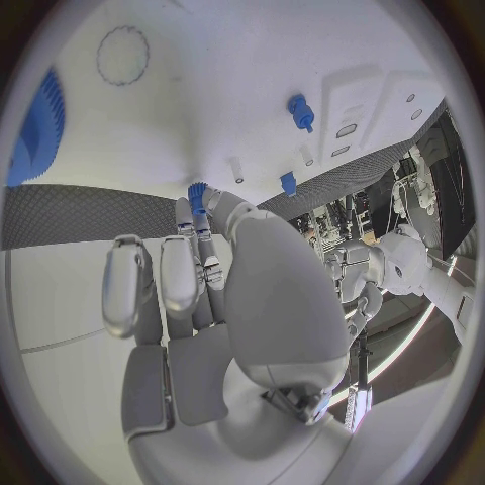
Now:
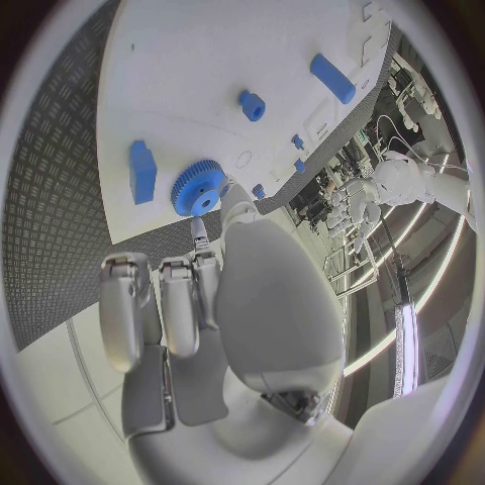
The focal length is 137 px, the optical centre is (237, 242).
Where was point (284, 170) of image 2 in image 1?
[260, 174]
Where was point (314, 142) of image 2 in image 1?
[323, 157]
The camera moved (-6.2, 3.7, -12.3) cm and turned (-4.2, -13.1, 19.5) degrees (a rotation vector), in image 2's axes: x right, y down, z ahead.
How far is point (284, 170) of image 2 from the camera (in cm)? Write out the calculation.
Same point in image 1: (260, 174)
Lens distortion: too large to triangulate
Depth by eye: about 25.5 cm
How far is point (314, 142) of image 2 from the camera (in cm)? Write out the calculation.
Same point in image 1: (323, 157)
Lens distortion: too large to triangulate
Depth by eye: about 23.1 cm
